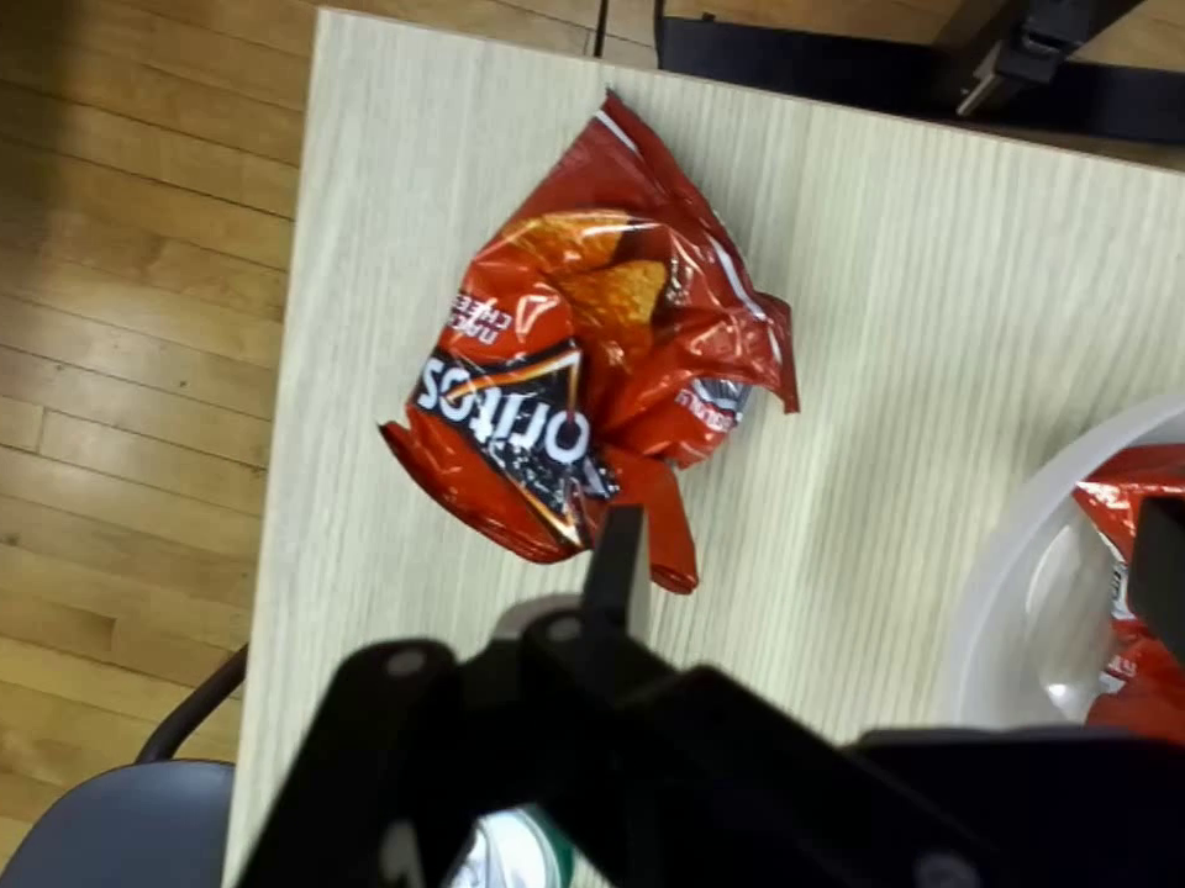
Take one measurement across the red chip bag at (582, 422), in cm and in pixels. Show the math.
Physical size ≈ 12.1 cm
Edge pixels: (511, 548), (708, 205)
Size in pixels = √((708 − 511)² + (548 − 205)²) = 396 px
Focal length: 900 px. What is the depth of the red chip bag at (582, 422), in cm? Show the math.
Depth = focal length × physical size / size in pixels = 900 × 12.1 / 396 = 27.5 cm
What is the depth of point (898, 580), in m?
0.34
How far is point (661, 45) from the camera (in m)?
1.04
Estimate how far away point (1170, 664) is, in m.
0.30
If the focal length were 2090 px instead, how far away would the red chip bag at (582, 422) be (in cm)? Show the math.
Depth = focal length × physical size / size in pixels = 2090 × 12.1 / 396 = 63.9 cm
